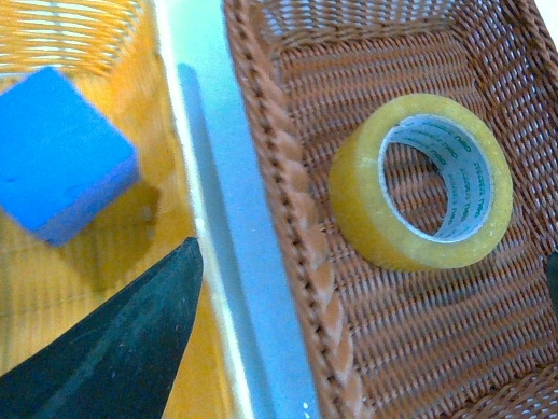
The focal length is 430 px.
how far forward must the claw go to be level with the tape located at (421,183)
=> The tape located at (421,183): 0.20 m.
In order to align with the tape located at (421,183), should the arm translate left or right?
=> It's right for the tape located at (421,183).
The brown basket located at (279,150) left of the gripper? Write 1 for yes and 0 for no.
=> 1
Is the gripper going to be short of the brown basket located at (279,150) even after moving 0.2 m in the direction it points? Write 1 for yes and 0 for no.
=> 0
